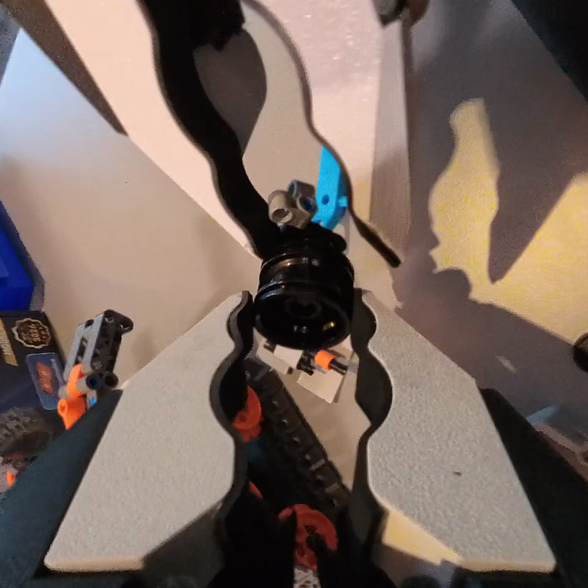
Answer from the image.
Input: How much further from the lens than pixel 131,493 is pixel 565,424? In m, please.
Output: 0.084
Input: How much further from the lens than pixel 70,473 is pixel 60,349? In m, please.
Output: 0.343
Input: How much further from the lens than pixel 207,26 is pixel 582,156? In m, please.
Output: 0.027
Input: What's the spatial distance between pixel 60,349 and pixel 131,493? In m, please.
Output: 0.394
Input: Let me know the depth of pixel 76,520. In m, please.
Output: 0.065
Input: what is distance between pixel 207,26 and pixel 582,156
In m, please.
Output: 0.129
